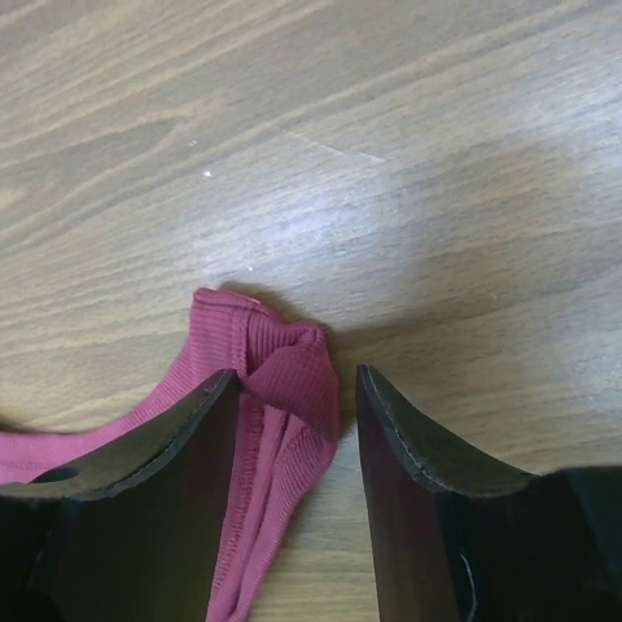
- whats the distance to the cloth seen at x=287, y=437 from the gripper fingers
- 3.5 centimetres
